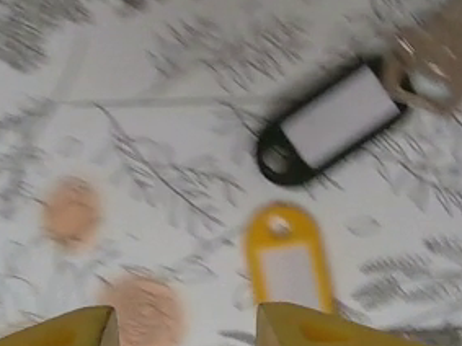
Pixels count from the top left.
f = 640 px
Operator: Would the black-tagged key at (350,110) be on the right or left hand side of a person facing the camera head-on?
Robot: Left.
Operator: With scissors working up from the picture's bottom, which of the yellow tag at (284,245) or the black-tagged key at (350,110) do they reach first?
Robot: The yellow tag.
